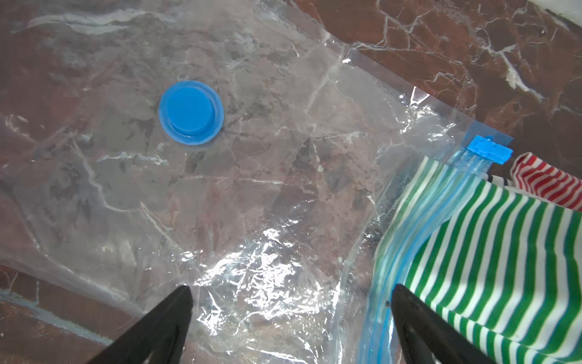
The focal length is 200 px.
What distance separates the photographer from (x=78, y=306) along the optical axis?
0.538 ft

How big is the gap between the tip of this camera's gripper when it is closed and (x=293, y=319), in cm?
12.5

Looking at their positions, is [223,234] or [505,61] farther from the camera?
[505,61]

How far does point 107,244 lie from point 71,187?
0.052m

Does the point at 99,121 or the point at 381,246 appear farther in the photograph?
the point at 381,246

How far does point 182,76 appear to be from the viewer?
0.182 m

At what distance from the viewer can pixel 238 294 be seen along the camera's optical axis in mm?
186

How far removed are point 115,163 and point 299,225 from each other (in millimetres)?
167

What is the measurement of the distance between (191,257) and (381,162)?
0.205 meters

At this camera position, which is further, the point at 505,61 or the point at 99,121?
the point at 505,61

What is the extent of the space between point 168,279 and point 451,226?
26.7cm

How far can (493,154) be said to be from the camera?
0.198 meters

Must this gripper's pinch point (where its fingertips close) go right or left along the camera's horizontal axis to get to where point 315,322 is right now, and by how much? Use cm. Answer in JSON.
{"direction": "right", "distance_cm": 2.5}

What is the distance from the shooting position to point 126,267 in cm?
17.0

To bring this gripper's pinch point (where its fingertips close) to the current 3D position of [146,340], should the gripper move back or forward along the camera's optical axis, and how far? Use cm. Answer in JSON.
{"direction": "back", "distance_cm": 2.8}

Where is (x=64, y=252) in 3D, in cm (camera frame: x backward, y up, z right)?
(-16.3, -5.4, -18.1)

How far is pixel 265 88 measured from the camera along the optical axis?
0.642ft

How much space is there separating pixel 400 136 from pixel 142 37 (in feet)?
0.868

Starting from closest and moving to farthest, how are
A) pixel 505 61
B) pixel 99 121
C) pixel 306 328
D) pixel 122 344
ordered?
1. pixel 122 344
2. pixel 99 121
3. pixel 306 328
4. pixel 505 61

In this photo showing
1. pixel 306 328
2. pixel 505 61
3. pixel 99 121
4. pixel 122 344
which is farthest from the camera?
pixel 505 61

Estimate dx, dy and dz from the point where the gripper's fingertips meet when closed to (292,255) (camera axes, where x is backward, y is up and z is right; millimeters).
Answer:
(-101, -18, 3)

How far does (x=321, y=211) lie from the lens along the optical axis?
0.203m

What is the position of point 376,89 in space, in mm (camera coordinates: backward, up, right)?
(-219, 91, 93)

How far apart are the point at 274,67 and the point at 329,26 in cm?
7.3

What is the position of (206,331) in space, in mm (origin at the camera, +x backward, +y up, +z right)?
(-180, -126, -74)

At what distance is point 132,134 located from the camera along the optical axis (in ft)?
0.569

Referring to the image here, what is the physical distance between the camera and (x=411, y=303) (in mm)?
80
